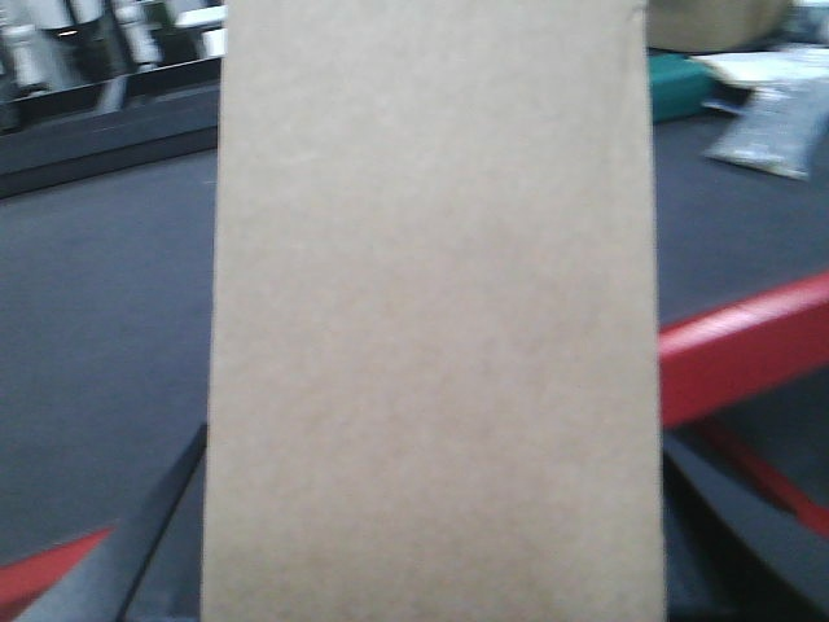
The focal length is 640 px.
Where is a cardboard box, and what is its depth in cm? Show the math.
Location: (434, 325)
Opposite edges: (214, 311), (656, 311)
Span in pixels = 656 - 214 = 442 px
Actual span ≈ 5.2 cm
Depth = focal length · actual span / span in pixels = 640 · 5.2 / 442 = 7.5 cm
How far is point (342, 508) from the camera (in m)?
0.073
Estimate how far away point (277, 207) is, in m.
0.077
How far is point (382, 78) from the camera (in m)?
0.077
